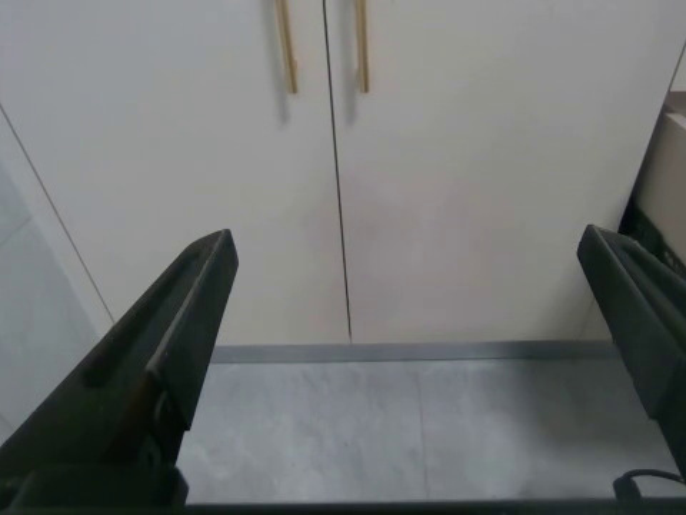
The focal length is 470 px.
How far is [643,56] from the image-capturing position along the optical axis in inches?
18.82

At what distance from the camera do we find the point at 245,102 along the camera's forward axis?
1.753 feet

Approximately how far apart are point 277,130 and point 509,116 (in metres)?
0.269

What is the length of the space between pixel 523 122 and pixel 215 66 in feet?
1.150

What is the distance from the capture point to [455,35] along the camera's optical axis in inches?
18.76

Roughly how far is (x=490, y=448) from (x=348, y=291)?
0.355m

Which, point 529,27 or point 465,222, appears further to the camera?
point 465,222

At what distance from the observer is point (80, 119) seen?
55.8 cm

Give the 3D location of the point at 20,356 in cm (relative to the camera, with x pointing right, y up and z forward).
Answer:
(-42.3, -13.1, 63.6)

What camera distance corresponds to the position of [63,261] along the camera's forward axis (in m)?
0.696

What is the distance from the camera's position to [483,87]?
0.509 m

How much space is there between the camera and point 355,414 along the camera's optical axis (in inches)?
32.26

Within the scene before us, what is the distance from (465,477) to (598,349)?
354 millimetres

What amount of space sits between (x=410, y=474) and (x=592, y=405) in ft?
1.123

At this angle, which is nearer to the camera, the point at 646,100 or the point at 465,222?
the point at 646,100

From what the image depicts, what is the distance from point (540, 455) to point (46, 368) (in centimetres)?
76.1

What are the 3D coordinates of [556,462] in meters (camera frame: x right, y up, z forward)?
(0.343, -0.331, 0.722)

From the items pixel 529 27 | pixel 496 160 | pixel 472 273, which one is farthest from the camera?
pixel 472 273

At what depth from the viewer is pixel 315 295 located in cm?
72.4

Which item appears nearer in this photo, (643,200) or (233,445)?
(643,200)

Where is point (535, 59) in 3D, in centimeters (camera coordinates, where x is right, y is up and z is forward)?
(20.5, 21.2, 48.6)

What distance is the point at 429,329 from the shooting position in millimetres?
765

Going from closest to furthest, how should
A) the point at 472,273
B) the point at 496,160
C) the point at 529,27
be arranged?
the point at 529,27, the point at 496,160, the point at 472,273
